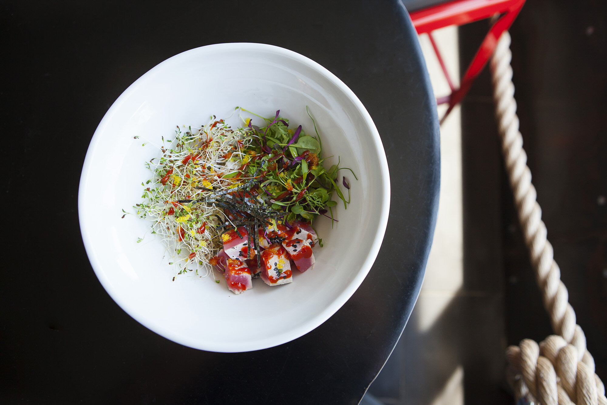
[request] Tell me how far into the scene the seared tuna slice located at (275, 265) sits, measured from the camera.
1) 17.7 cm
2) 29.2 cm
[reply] 2
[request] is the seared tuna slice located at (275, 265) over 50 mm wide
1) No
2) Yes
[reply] 1
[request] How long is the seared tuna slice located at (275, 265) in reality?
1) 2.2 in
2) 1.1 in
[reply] 2
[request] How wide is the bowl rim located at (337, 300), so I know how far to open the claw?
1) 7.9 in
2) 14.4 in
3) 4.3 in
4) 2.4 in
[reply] 1
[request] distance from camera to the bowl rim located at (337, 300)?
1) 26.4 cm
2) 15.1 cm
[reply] 1
